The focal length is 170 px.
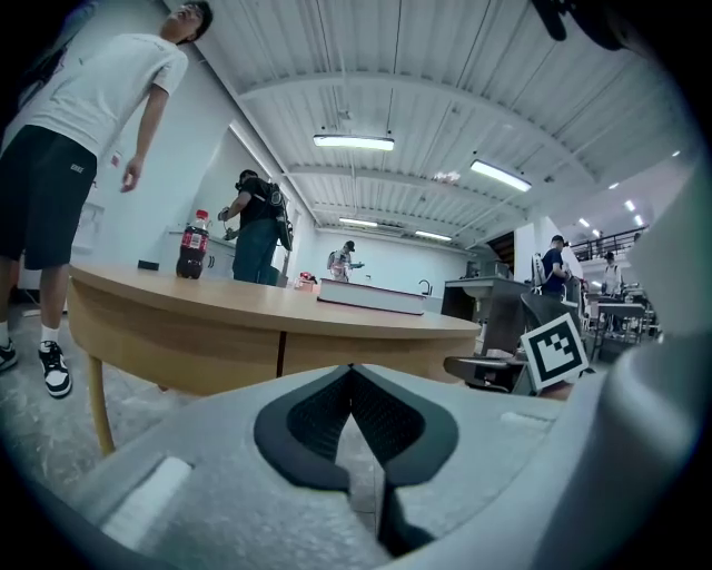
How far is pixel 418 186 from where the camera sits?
9.680 ft

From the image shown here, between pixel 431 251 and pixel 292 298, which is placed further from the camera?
pixel 431 251

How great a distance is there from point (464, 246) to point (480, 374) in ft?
20.38

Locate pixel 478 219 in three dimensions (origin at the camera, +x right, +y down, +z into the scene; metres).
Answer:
(3.450, -1.733, 3.836)

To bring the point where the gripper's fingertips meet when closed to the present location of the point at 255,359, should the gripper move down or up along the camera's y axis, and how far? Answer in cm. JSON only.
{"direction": "down", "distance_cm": 3.8}

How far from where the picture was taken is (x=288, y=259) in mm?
4653

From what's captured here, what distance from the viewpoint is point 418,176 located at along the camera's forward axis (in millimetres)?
2931

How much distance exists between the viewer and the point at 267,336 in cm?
17.7

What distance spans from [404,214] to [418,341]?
5.16 meters

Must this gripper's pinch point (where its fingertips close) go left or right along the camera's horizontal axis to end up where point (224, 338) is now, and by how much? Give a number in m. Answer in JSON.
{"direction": "left", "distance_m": 0.156}

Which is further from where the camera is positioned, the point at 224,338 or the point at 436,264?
the point at 436,264

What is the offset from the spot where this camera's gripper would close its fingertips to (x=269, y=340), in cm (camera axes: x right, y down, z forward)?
(-10.5, 1.3, 6.8)

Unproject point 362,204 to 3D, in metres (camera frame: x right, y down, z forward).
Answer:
(0.249, -2.275, 4.595)

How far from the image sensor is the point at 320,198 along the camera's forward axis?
4593 mm

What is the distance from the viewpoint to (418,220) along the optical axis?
4.69 metres

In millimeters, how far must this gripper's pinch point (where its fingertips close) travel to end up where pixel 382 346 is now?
118

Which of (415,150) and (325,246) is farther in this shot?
(325,246)

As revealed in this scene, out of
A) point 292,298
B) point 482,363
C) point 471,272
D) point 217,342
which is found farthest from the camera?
point 471,272

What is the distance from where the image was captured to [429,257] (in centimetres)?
518.1

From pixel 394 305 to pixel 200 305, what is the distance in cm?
37.1

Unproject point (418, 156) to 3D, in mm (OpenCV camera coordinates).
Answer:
(1142, -2212, 2420)

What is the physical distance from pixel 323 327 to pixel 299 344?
1.69 inches

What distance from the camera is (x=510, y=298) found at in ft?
3.41

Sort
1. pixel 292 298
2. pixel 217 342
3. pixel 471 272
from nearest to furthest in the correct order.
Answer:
1. pixel 217 342
2. pixel 292 298
3. pixel 471 272

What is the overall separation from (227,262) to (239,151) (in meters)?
1.91

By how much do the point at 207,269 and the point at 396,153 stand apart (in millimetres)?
3303

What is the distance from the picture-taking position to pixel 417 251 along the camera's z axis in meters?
5.25
